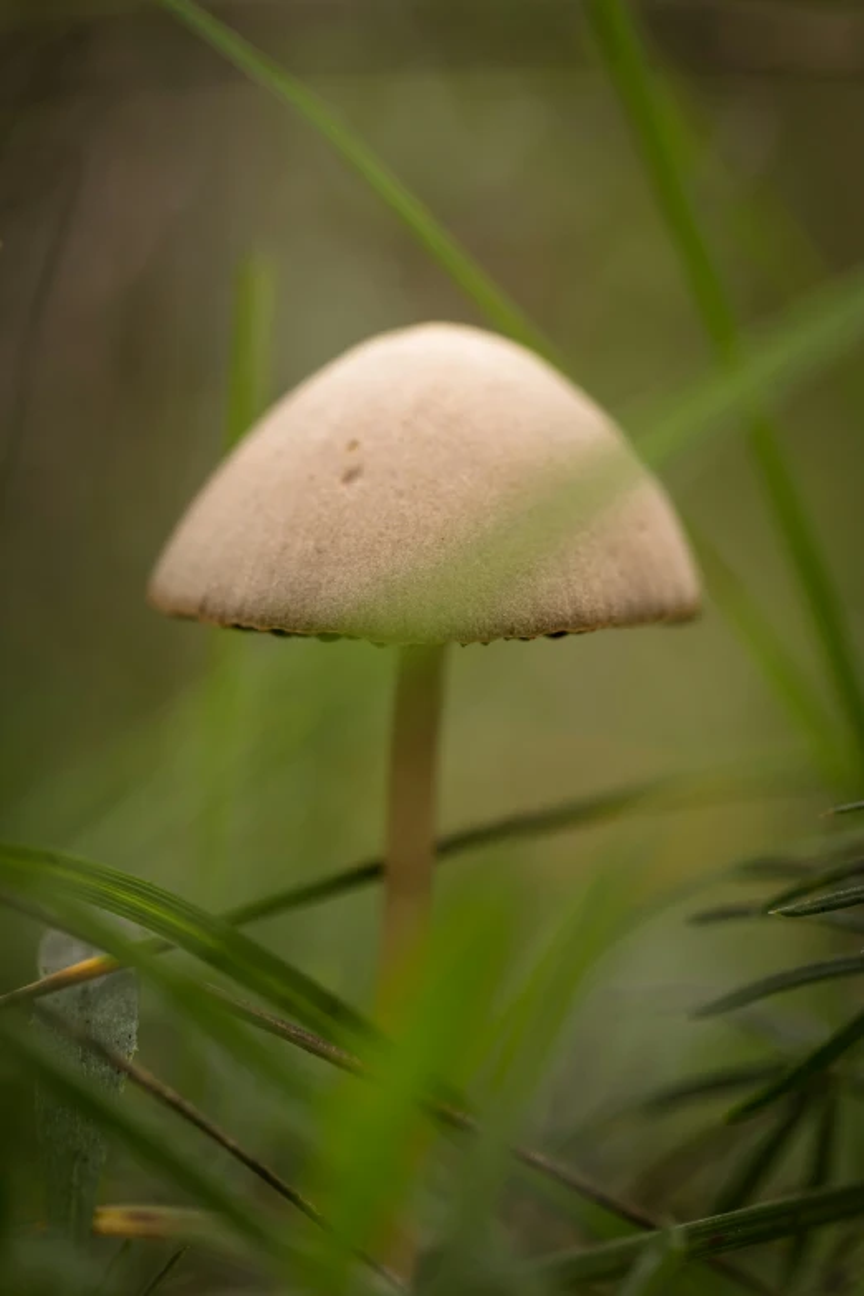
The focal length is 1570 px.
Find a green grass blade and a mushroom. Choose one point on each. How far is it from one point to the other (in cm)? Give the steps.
Green grass blade: pixel (499, 835), depth ≈ 8.5 cm
Mushroom: pixel (422, 533), depth ≈ 7.9 cm
Difference in the image plane ≈ 1.6 cm
Depth difference = 8.5 - 7.9 = 0.6 cm
Distance = √(difference in the image plane² + depth difference²) = √(1.6² + 0.6²) = 1.7 cm
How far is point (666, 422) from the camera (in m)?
0.077
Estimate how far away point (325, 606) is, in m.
0.077
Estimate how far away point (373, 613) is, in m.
0.076
